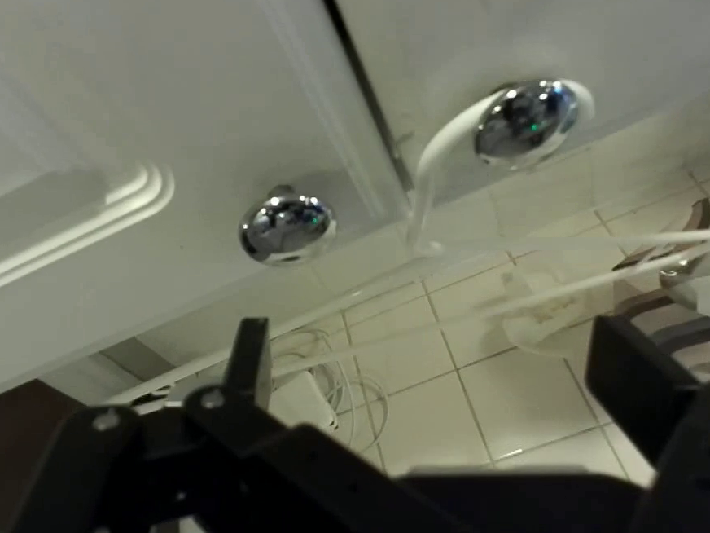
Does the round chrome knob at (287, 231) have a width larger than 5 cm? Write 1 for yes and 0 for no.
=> 0
